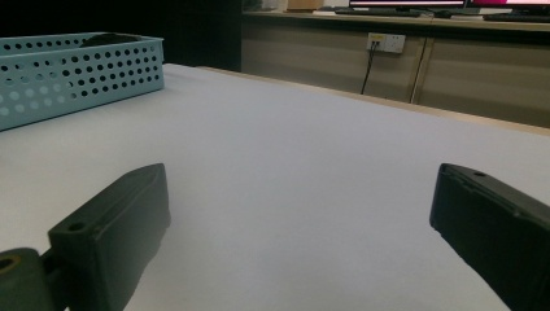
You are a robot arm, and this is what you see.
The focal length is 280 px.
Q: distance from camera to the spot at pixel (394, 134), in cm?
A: around 34.2 cm
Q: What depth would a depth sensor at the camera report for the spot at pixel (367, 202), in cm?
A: around 22.7 cm
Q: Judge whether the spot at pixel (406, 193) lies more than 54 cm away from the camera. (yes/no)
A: no
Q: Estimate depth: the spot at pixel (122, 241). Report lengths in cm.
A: around 6.5 cm
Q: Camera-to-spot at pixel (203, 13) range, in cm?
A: around 109.7 cm
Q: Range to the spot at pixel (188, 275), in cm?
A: around 16.7 cm
